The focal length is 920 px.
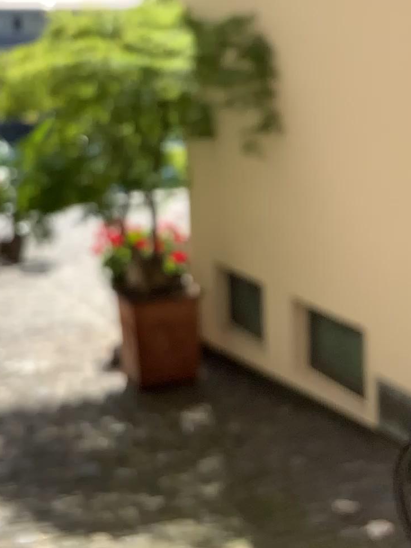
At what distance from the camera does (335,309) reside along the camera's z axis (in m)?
4.57

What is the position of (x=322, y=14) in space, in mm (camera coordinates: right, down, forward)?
(560, -1237, 4306)

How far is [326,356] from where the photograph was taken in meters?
4.71

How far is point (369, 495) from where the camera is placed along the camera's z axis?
3783mm

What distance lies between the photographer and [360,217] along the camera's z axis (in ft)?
13.9

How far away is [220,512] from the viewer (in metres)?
3.71

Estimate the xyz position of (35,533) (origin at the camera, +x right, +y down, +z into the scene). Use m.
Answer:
(-0.64, 0.96, 3.56)

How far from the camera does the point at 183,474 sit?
4.14 meters

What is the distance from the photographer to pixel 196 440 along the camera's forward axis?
460 cm

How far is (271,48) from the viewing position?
480 cm

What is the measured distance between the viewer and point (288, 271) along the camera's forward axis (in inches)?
198
